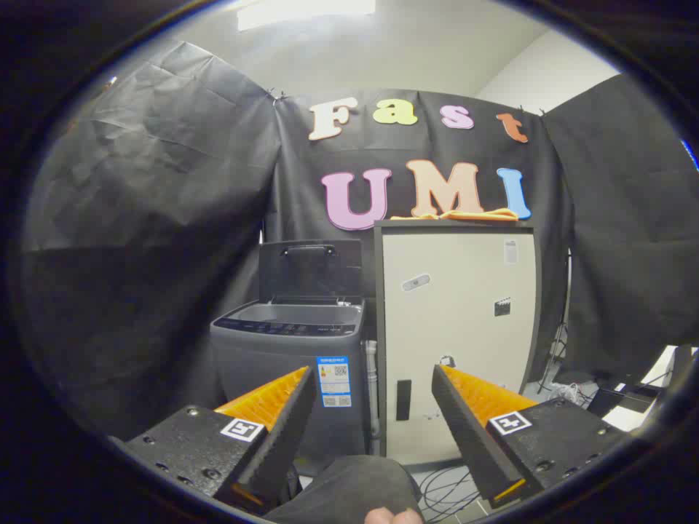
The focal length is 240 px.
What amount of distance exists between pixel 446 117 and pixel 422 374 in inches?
50.05

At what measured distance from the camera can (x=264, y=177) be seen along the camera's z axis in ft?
2.950

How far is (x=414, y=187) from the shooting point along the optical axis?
3.019 feet

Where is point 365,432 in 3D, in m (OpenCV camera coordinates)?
(0.024, 0.511, 0.471)

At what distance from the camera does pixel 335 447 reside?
44.0 centimetres

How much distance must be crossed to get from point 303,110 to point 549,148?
1.401 meters

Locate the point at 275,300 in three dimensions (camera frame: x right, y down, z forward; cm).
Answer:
(-25.1, 14.4, 76.9)

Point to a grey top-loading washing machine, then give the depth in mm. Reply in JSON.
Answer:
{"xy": [293, 364], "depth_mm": 441}

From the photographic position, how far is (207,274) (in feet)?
2.229

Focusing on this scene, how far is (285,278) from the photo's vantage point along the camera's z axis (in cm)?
76.3

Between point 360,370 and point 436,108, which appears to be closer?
point 360,370

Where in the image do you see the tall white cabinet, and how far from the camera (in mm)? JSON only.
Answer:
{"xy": [457, 320], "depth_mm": 419}

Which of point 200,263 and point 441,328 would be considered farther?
point 200,263

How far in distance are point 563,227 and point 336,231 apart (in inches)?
45.27

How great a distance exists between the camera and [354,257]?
73.7 cm

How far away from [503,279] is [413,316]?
0.207m

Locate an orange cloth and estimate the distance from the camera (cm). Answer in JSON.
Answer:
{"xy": [457, 215], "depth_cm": 41.2}

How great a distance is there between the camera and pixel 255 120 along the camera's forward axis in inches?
33.11

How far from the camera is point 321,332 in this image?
0.468 metres

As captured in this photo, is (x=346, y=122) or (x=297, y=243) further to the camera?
(x=346, y=122)
